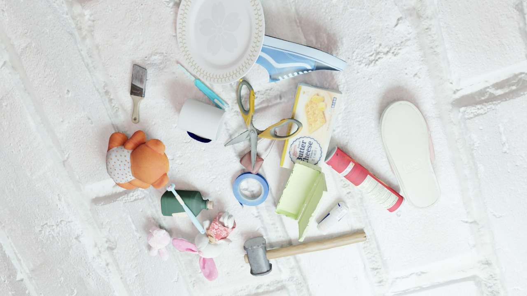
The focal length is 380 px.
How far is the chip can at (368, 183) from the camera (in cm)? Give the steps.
Edges: (328, 152), (399, 206)
Actual span across the view ≈ 22.1 cm
Span in the image = √((399 - 328)² + (206 - 152)²) = 89 px
Distance from the camera = focal length × actual span / span in the image = 380 × 22.1 / 89 = 94.4 cm
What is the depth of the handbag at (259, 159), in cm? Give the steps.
Edges: (273, 140), (253, 174)
Actual span across the view ≈ 9.9 cm
Span in the image = √((273 - 253)² + (174 - 140)²) = 39 px
Distance from the camera = focal length × actual span / span in the image = 380 × 9.9 / 39 = 96.5 cm
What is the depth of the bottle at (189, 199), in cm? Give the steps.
Edges: (160, 203), (213, 203)
Actual span across the view ≈ 13.8 cm
Span in the image = 213 - 160 = 53 px
Distance from the camera = focal length × actual span / span in the image = 380 × 13.8 / 53 = 98.9 cm
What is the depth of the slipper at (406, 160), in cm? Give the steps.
Edges: (395, 101), (428, 207)
Actual span across the view ≈ 26.3 cm
Span in the image = √((428 - 395)² + (207 - 101)²) = 111 px
Distance from the camera = focal length × actual span / span in the image = 380 × 26.3 / 111 = 90.0 cm
